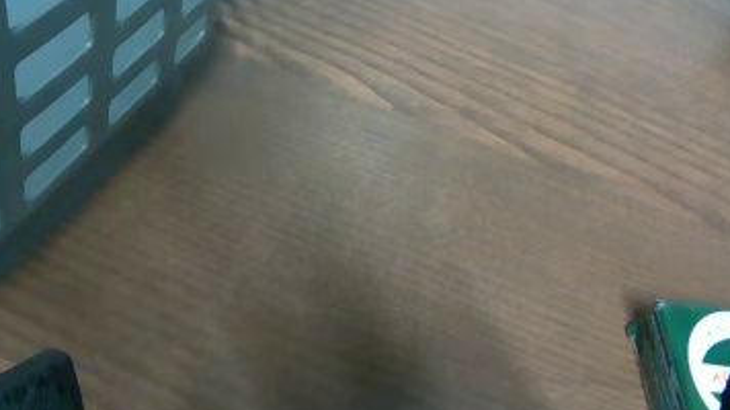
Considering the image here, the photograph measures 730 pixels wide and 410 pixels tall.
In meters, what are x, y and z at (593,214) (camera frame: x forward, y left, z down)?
(0.307, -0.107, 0.004)

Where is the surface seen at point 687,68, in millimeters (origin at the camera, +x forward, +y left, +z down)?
(396, -200, -84)

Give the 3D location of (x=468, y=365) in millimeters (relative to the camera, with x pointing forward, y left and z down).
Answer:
(248, -38, 59)

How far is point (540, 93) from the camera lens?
0.35m

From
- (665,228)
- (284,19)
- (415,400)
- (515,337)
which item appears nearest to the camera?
(415,400)

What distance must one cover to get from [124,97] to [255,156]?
6.8 centimetres

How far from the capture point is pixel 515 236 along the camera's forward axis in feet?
0.95

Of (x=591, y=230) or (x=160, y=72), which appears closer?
(x=160, y=72)

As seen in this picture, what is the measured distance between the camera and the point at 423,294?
0.860ft

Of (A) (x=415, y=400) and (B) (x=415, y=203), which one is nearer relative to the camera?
(A) (x=415, y=400)

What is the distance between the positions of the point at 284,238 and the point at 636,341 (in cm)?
14.8

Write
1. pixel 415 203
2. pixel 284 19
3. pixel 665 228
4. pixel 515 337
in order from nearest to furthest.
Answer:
pixel 515 337 < pixel 415 203 < pixel 665 228 < pixel 284 19

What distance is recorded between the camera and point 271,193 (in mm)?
275

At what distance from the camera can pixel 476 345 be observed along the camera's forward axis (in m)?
0.25

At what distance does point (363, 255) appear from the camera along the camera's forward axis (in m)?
0.27

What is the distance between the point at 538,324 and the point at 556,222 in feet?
0.18

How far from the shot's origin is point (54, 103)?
180 millimetres

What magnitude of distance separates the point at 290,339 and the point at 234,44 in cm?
15.5

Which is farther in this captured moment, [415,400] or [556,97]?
[556,97]

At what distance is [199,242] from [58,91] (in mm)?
93

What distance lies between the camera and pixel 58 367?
97mm

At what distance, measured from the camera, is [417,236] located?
0.28m

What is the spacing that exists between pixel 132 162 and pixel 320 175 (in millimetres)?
76
